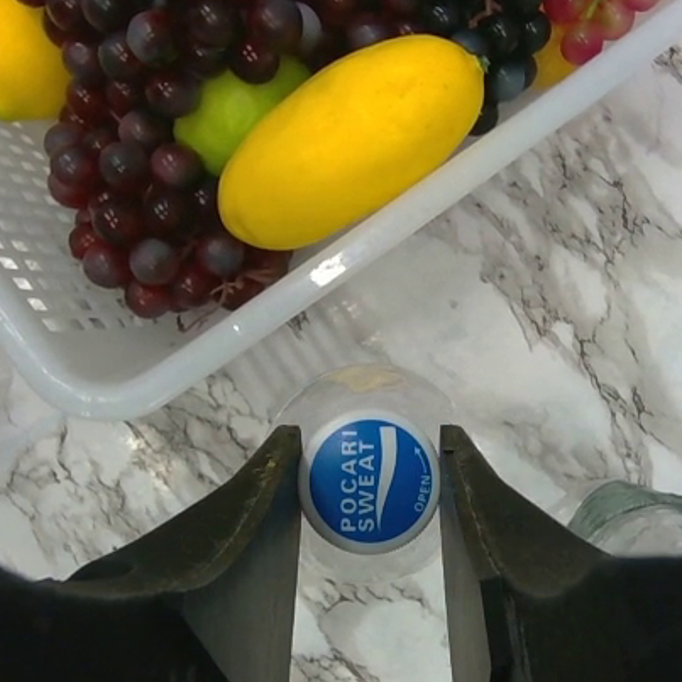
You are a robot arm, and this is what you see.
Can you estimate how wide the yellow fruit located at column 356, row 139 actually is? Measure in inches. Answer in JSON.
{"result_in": 2.1}
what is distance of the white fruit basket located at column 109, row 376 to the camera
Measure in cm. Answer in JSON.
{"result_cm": 25.2}
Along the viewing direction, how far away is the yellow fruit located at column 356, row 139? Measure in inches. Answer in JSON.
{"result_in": 9.4}
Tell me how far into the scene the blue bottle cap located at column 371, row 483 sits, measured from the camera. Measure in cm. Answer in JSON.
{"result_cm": 12.9}
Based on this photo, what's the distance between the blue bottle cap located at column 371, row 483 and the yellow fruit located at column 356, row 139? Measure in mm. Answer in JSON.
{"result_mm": 151}
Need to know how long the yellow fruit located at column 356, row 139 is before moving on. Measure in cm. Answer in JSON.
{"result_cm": 11.6}
